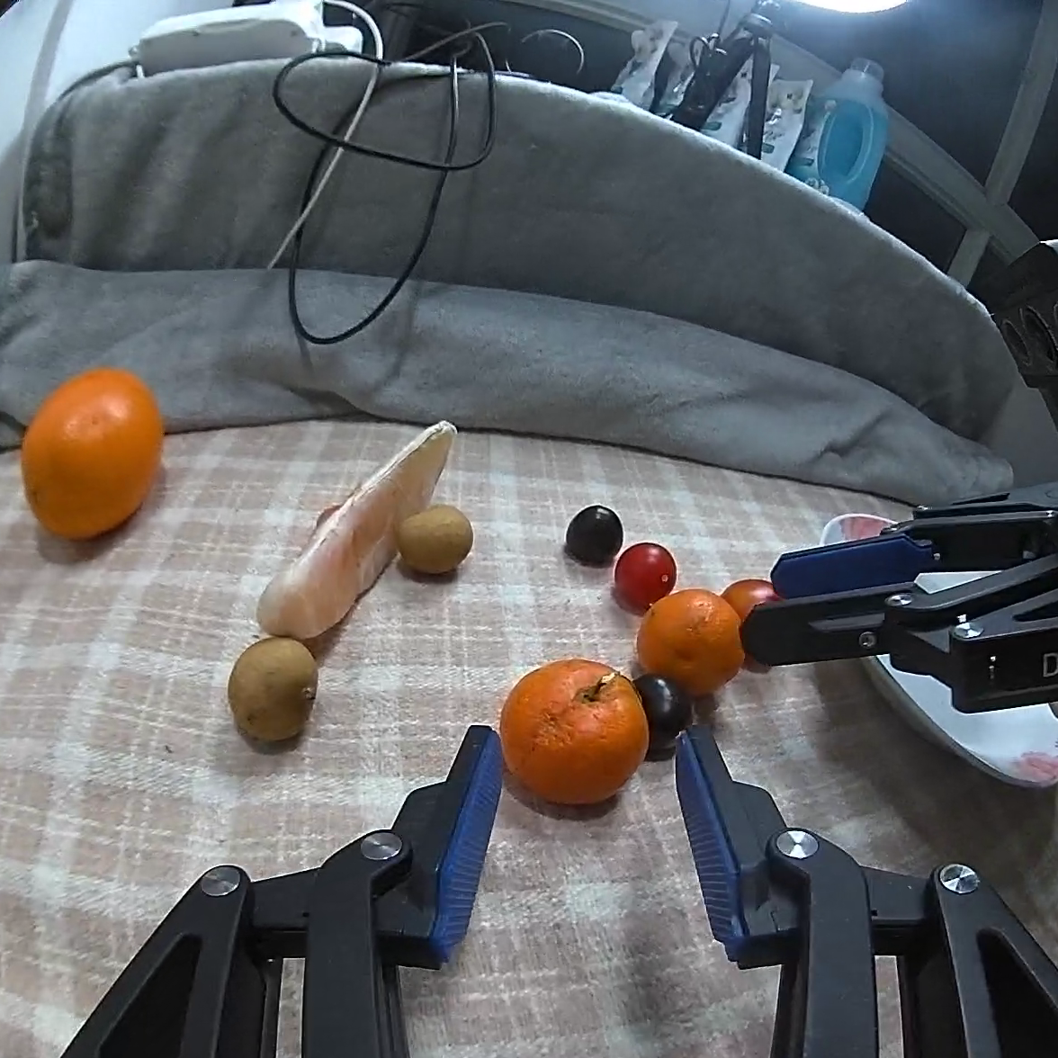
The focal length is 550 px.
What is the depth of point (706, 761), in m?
0.101
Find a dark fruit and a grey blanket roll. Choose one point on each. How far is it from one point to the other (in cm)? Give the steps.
Dark fruit: pixel (597, 533), depth ~ 22.2 cm
Grey blanket roll: pixel (488, 359), depth ~ 26.1 cm
Offset across the image ~ 11.1 cm
Depth offset = 26.1 - 22.2 = 3.9 cm
Total distance = sqrt(offset across the image**2 + depth offset**2) = sqrt(11.1**2 + 3.9**2) = 11.8 cm
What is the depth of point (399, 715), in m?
0.154
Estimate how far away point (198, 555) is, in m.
0.169
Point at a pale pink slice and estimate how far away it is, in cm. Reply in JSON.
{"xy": [347, 550], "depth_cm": 16.3}
